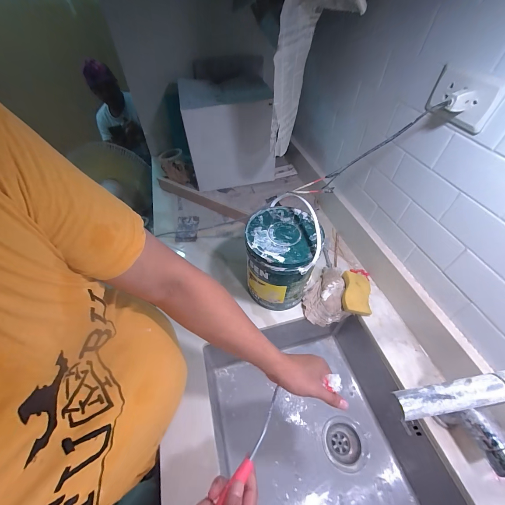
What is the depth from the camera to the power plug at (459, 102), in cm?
38.6
